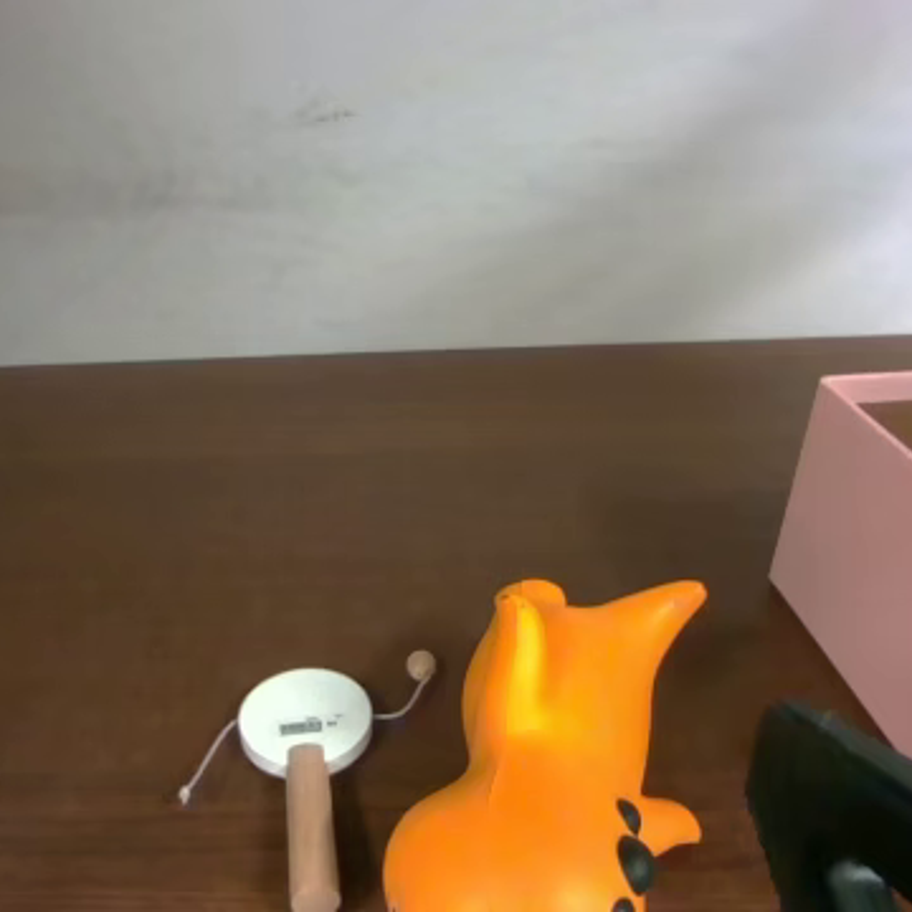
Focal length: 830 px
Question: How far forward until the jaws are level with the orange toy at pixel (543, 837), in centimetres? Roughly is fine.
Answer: approximately 7 centimetres

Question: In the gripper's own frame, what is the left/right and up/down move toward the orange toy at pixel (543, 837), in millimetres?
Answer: right by 45 millimetres, then down by 104 millimetres

